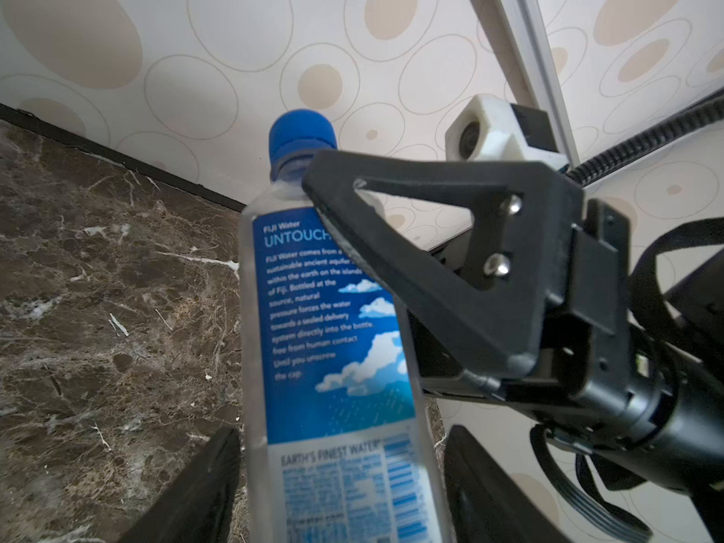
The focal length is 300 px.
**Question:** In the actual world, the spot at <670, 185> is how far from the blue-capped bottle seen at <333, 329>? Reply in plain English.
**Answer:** About 0.791 m.

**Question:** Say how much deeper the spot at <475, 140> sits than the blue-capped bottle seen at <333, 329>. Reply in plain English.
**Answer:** Around 0.082 m, I think.

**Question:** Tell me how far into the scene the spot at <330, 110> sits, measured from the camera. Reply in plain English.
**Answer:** Approximately 0.422 m.

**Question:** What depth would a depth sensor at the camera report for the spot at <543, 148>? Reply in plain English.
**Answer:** Its depth is about 0.158 m.

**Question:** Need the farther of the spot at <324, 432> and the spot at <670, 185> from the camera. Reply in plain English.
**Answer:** The spot at <670, 185> is farther.

